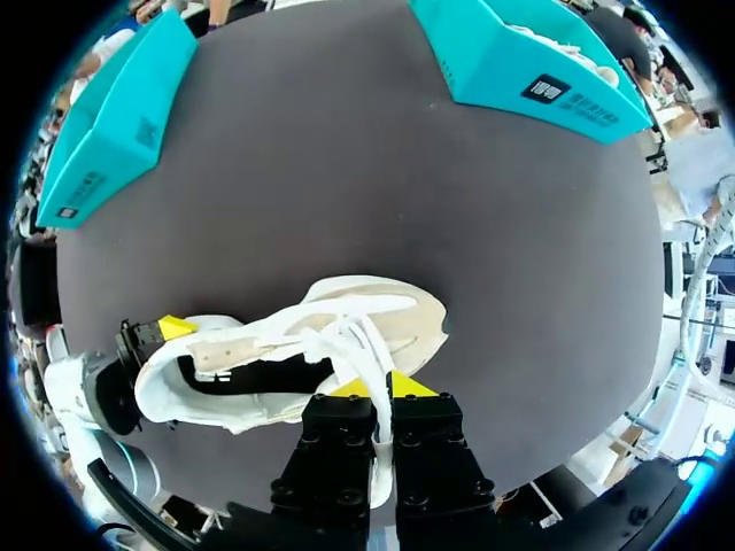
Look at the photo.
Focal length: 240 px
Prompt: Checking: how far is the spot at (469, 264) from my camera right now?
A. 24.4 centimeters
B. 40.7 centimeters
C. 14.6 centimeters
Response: A

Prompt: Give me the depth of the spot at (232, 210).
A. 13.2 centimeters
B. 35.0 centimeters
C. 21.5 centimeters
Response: C

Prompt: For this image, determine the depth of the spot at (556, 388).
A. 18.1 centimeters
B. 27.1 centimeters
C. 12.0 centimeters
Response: B

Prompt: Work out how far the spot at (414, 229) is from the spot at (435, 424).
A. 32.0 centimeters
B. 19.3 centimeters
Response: B

